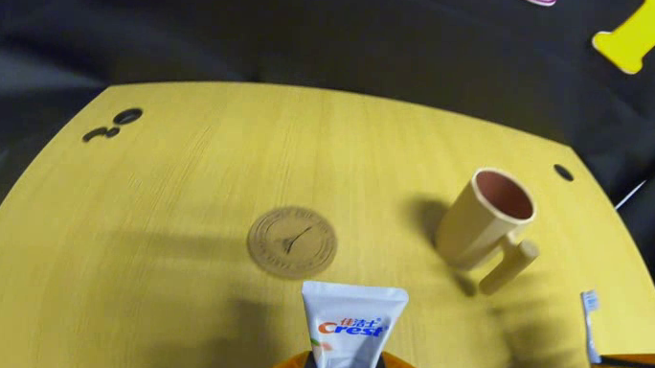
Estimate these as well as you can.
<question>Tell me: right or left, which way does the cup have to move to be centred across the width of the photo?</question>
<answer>left</answer>
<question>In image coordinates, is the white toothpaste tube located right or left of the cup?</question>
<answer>left</answer>
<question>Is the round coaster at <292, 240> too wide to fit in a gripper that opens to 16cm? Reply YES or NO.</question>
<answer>NO</answer>
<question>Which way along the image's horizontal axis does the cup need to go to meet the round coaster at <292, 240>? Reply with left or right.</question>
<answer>left</answer>
